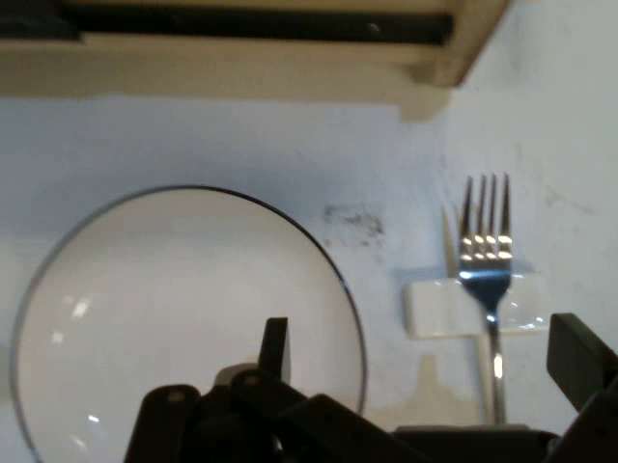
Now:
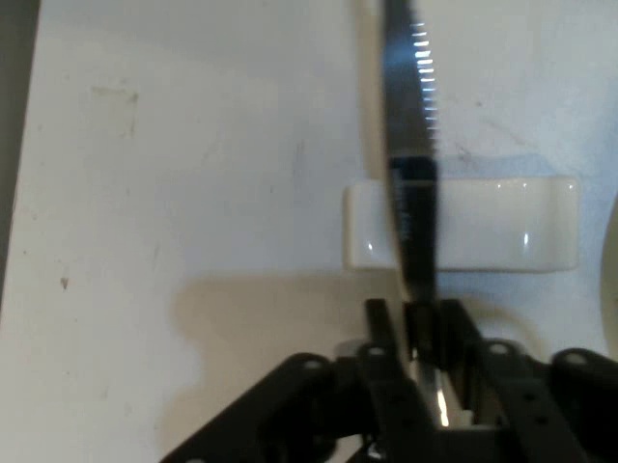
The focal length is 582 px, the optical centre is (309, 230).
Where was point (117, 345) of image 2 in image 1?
out of view
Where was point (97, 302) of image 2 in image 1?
out of view
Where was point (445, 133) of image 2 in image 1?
out of view
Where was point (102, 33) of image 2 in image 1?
out of view
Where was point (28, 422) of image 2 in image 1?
out of view
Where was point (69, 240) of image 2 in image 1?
out of view
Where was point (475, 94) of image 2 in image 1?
out of view
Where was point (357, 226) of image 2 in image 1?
out of view
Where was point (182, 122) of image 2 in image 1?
out of view
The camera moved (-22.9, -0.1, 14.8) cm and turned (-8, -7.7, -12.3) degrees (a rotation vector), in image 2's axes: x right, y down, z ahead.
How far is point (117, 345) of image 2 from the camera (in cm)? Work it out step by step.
In image 1: out of view, so can't triangulate
Estimated depth: about 22.8 cm
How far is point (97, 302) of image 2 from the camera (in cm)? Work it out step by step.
In image 1: out of view, so can't triangulate
Estimated depth: about 23.0 cm
